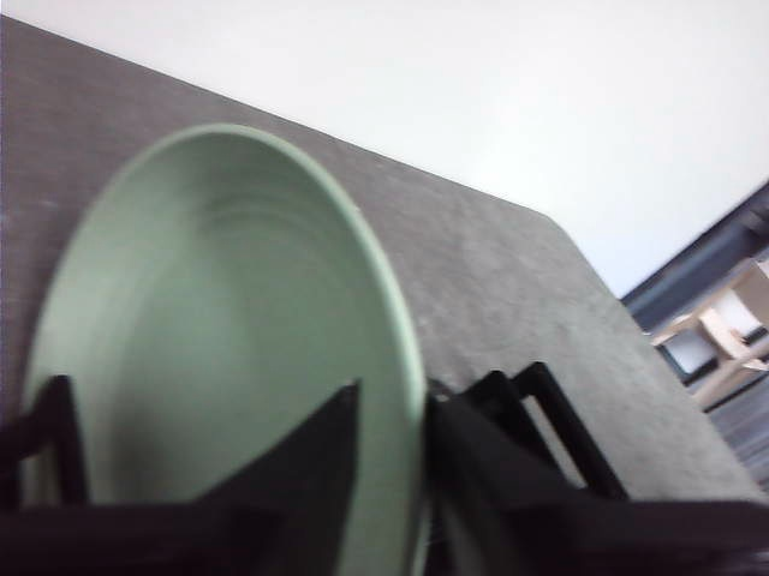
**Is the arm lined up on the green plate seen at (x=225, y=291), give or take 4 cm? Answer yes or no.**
No

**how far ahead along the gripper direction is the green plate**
7.8 cm

